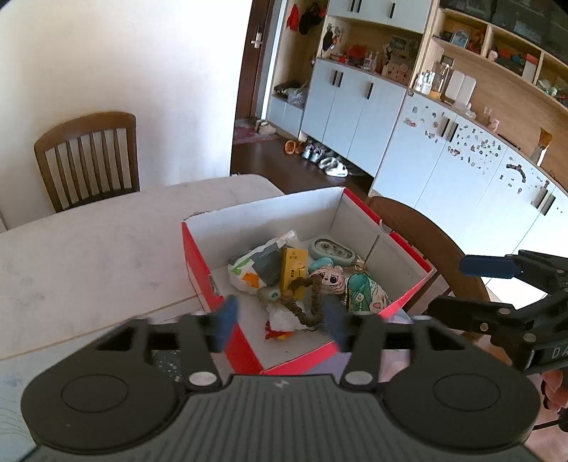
From the camera's viewpoint, the farther of the spot at pixel 139,74 and the spot at pixel 82,79 is the spot at pixel 139,74.
In terms of distance to the camera, between the spot at pixel 114,364 and the spot at pixel 388,176 the larger belongs to the spot at pixel 388,176.
Looking at the spot at pixel 227,245 and the spot at pixel 291,86, the one further back is the spot at pixel 291,86.
The distance between the lens and the spot at pixel 381,146 is 1842 millimeters.
The Euclidean distance from the spot at pixel 139,74 to the spot at pixel 381,146 measures 1662 millimeters.
